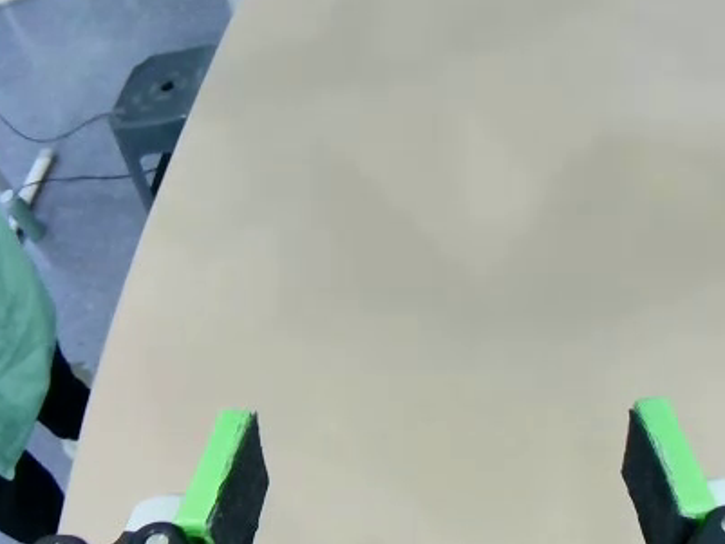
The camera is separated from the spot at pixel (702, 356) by 0.358 metres.
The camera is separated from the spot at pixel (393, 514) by 0.348 metres.
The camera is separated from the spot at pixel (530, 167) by 0.467 metres.
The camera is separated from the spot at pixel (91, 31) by 2.539 metres.
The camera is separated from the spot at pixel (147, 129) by 1.384 metres.
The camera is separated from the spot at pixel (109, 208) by 1.888 metres.
